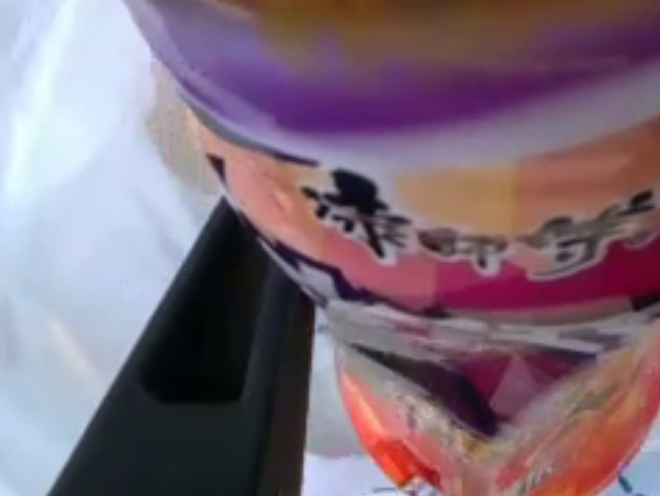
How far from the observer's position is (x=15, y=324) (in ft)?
0.771

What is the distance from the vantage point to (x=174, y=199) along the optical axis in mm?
309

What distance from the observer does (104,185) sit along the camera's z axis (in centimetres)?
29.0

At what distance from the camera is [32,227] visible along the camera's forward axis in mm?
263

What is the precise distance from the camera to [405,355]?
0.315ft

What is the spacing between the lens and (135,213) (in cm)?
29.2

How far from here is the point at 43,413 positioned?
0.215 m

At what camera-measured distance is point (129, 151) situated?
0.307 m

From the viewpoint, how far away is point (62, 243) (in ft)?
0.869
